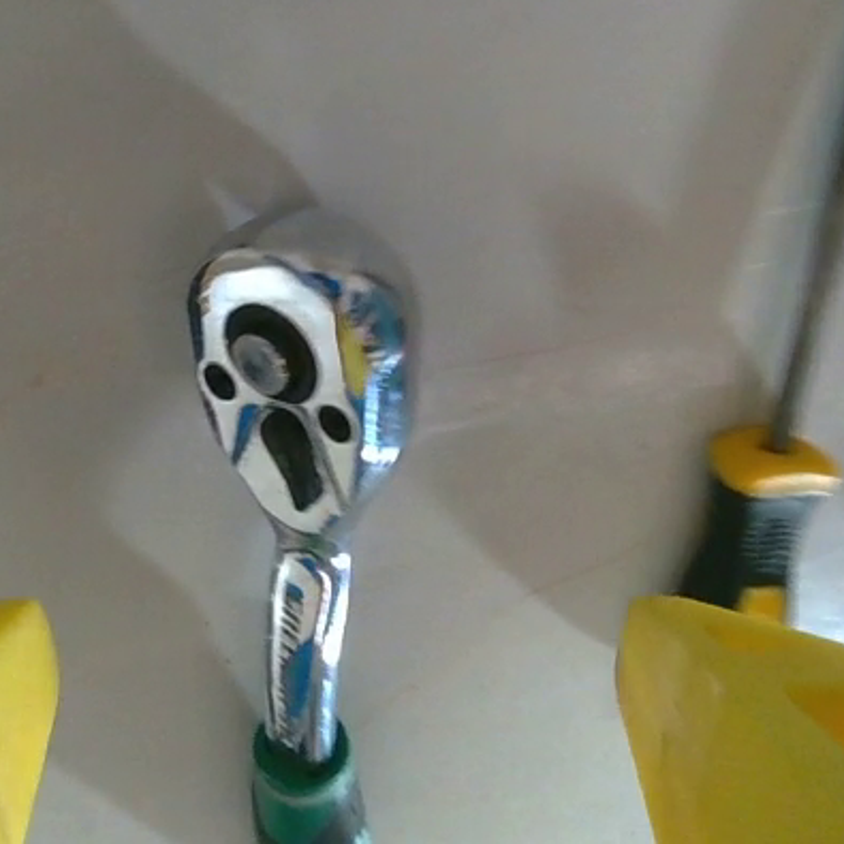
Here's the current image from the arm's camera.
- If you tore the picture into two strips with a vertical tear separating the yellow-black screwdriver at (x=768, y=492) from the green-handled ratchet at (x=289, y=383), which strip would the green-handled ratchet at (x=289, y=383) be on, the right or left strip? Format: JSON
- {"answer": "left"}
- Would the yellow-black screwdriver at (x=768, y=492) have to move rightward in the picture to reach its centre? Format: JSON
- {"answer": "no"}
